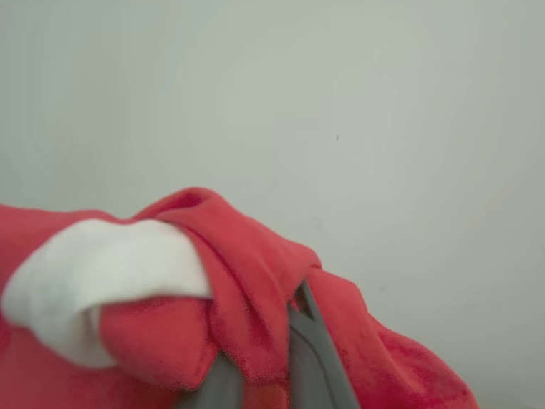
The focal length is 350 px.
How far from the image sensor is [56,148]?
2.252 ft

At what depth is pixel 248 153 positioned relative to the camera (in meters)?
0.626

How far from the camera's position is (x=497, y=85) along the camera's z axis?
53.3cm

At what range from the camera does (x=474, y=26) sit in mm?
521

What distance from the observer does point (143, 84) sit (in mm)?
629

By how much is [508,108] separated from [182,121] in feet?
1.719

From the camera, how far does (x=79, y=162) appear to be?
0.685 meters

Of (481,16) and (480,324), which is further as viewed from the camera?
(480,324)

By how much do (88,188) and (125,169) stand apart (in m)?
0.096

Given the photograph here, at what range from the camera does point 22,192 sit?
726mm

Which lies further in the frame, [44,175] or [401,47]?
[44,175]

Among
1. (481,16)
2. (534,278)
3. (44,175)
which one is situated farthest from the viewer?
(44,175)

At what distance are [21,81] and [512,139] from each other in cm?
85.8

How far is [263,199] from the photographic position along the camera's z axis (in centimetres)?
64.1

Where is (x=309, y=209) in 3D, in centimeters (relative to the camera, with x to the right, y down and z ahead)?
(6.4, 0.9, 63.2)

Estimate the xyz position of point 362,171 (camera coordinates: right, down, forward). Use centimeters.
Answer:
(15.1, -5.5, 60.0)

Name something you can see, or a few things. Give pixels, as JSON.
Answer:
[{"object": "red cloth", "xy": [101, 359]}]

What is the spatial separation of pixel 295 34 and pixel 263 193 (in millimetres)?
259
